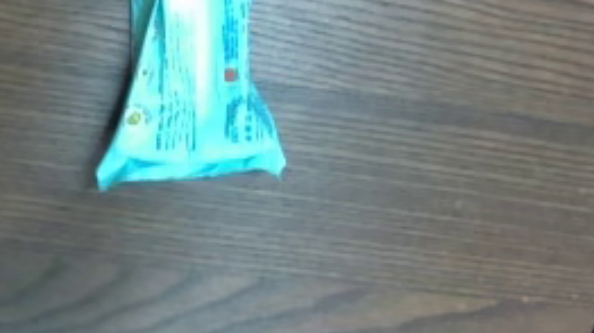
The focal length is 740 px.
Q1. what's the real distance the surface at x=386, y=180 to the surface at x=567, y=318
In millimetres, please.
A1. 118 mm

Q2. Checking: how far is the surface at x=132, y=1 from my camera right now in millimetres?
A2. 316 mm

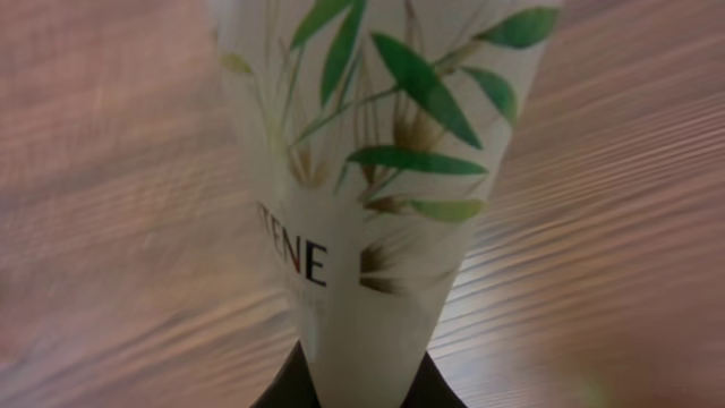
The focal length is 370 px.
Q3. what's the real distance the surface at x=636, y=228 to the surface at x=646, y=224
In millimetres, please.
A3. 5 mm

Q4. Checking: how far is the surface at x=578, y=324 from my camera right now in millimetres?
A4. 215 mm

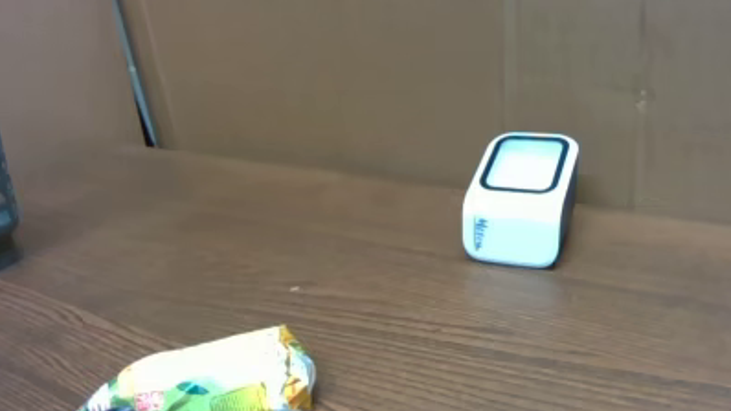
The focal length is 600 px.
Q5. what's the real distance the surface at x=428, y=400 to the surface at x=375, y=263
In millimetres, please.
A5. 205 mm

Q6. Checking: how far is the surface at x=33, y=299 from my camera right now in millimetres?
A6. 587 mm

